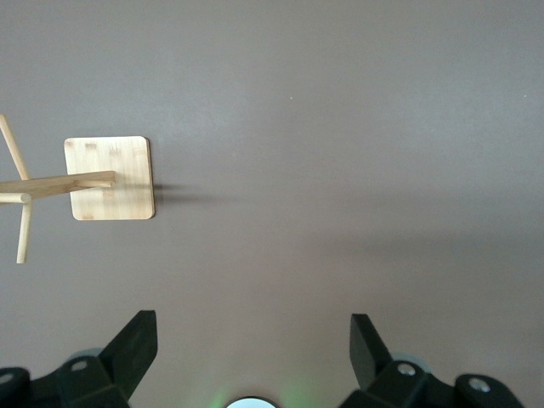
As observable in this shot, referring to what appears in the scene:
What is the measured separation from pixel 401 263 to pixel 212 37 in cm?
56.4

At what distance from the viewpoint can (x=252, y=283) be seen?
67.2 centimetres

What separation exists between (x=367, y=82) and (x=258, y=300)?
0.475 metres

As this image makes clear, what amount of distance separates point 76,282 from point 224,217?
1.126 ft

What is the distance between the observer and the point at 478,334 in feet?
2.245

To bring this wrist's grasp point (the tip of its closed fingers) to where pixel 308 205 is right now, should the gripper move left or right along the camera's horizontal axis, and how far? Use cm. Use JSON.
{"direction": "right", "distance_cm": 7.6}

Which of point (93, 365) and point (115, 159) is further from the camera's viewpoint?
point (115, 159)

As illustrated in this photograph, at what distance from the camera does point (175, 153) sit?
63.1 centimetres

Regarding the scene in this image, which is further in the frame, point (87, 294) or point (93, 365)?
point (87, 294)

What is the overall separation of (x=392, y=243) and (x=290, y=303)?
23.9cm

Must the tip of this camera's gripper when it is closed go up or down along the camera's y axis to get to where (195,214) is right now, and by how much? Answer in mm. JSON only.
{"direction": "up", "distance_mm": 49}

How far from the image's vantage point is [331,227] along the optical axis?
650mm

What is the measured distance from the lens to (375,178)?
63.4 cm

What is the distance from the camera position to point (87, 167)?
2.056 ft

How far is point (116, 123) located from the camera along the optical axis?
623mm

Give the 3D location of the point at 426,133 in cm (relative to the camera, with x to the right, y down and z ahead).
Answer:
(28.7, -14.1, 61.9)

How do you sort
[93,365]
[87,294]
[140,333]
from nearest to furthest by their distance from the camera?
[93,365], [140,333], [87,294]

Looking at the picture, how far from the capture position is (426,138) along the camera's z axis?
0.621 meters

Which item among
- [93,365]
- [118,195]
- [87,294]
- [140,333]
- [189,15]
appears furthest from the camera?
[87,294]

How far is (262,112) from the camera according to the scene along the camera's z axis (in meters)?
0.616

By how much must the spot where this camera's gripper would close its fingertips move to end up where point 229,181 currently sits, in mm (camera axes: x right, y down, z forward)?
(-76, -113, 474)

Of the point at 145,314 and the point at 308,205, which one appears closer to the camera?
the point at 145,314

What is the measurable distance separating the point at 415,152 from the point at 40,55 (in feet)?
2.373

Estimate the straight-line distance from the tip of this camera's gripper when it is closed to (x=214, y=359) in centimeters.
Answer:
61.0

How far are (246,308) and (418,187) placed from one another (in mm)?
420

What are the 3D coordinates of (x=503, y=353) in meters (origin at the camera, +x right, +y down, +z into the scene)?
(0.484, 0.308, 0.691)

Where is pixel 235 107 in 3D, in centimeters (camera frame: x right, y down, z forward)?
(-7.4, -18.7, 61.5)
